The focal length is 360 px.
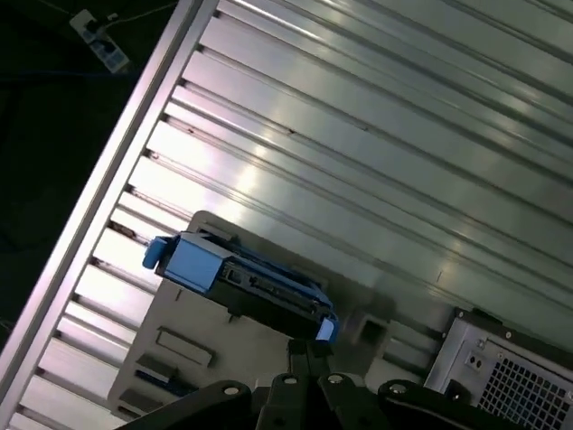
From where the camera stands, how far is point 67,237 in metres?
0.35

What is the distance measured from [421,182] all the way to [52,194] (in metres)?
1.22

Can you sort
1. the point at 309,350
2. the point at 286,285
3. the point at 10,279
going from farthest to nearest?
1. the point at 10,279
2. the point at 286,285
3. the point at 309,350

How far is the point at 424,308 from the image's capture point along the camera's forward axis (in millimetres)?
357

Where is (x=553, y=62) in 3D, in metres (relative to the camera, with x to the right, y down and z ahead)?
(0.277, -0.158, 0.372)

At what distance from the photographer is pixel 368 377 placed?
351mm

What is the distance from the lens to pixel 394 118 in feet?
1.20

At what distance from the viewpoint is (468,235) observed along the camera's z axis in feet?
1.19

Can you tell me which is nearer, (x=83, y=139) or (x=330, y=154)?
(x=330, y=154)

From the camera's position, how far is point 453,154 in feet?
1.20

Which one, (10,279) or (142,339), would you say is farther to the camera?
(10,279)

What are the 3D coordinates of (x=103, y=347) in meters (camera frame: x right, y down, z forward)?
(-0.180, 0.130, 0.348)

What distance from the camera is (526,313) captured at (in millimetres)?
360

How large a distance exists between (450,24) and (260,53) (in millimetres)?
200

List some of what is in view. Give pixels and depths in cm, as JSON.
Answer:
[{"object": "disk", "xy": [250, 282], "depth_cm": 20.1}, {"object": "case", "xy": [511, 387], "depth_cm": 26.4}, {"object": "ribbed bench", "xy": [358, 133], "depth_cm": 36.5}]

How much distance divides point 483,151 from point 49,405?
50.2 centimetres

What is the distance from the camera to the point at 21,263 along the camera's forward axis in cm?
116.2

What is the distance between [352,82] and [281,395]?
33.3 cm
